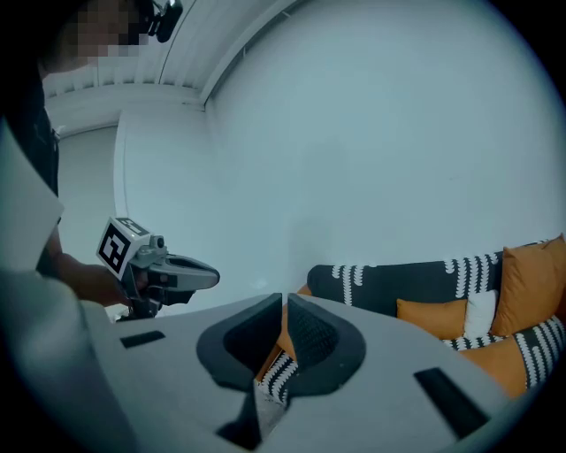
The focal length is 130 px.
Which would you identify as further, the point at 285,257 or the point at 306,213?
the point at 285,257

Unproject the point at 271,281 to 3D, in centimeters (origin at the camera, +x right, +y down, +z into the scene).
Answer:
(-12.9, 52.5, 121.8)

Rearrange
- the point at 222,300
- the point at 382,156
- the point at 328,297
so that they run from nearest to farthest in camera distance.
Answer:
the point at 382,156 < the point at 328,297 < the point at 222,300

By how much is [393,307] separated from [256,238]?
111.1 centimetres

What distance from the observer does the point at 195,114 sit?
116.6cm

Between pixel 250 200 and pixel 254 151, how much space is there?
1.335 feet

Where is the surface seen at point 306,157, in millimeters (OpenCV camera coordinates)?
(131, -419, 741)

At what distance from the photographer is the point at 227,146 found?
1.176 meters

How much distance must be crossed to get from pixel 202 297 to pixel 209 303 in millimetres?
93

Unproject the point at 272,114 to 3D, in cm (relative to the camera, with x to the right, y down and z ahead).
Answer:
(-8.5, -81.2, 79.5)

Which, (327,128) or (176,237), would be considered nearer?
(327,128)

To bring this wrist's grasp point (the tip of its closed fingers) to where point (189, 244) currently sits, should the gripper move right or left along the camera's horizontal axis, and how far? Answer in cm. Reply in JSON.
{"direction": "left", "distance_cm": 85.8}

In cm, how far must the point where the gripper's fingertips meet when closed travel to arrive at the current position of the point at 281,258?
97.9

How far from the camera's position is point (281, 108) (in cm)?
74.1

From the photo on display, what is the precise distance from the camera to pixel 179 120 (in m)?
1.023

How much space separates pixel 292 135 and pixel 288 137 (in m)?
0.029

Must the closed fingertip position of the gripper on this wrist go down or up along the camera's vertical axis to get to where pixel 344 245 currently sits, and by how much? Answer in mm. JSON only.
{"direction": "down", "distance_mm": 54}

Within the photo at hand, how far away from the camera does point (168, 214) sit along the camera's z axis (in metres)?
0.956

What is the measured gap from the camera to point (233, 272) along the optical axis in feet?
4.368

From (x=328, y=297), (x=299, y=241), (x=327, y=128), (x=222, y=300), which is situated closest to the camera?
(x=327, y=128)

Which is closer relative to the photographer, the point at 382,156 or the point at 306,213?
the point at 382,156

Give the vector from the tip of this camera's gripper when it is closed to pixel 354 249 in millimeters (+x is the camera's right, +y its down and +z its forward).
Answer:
(394, 71, 582)

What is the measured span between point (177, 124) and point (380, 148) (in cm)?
187.7

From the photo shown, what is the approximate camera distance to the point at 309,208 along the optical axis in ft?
2.670

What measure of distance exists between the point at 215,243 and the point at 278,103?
1325 mm

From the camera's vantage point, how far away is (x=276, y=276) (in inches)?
45.36

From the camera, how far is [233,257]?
1351 millimetres
